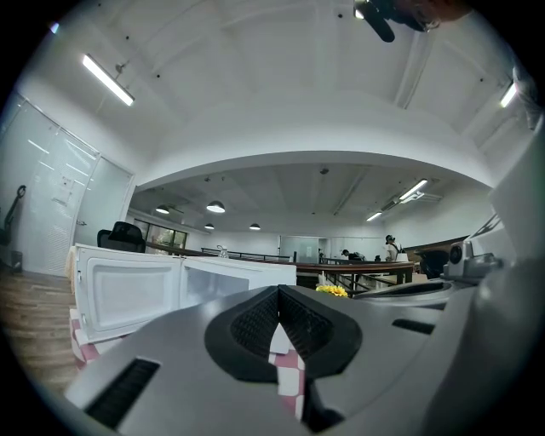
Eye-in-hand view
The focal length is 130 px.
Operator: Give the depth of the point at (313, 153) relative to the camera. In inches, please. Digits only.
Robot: 50.3
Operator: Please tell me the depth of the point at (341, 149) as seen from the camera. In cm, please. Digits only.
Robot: 118.0
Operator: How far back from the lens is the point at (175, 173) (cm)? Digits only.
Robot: 175.2
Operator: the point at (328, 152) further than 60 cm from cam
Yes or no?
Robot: yes
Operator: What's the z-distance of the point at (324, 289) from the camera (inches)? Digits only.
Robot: 21.7
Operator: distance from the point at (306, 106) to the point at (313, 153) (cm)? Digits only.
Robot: 87.6
